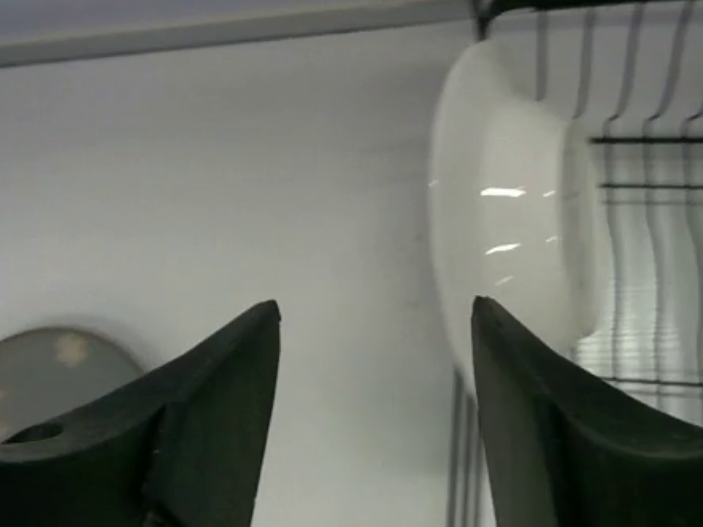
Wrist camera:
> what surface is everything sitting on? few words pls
a plain white tabletop
> Measure the white plate near (513, 230) to pixel (568, 299), straight line. Give it in cm.
about 3.8 cm
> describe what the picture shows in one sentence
Two dark gripper fingers are over a white surface, with a glossy white dish standing on edge in a dark wire rack on the right and part of a round grey disc at the lower left.
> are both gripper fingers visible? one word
Yes
